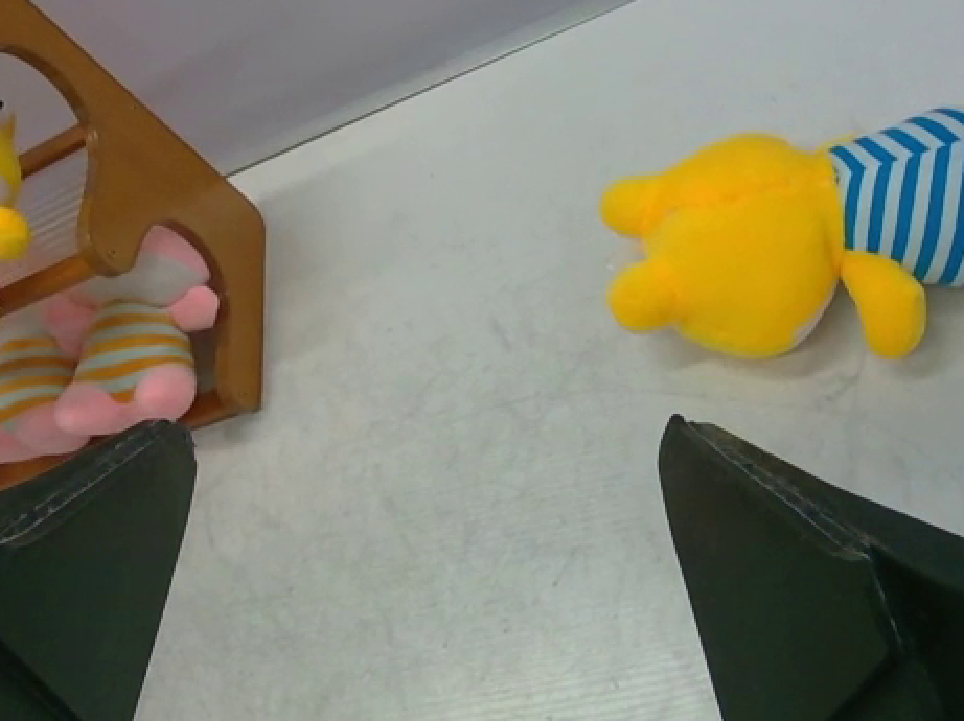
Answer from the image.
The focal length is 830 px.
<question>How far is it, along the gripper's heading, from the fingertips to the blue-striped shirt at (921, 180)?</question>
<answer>20.4cm</answer>
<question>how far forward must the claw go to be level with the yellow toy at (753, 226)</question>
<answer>21.3cm</answer>
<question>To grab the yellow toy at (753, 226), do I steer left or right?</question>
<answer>Right</answer>
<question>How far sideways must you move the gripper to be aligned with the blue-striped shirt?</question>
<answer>Right: 22.5cm</answer>
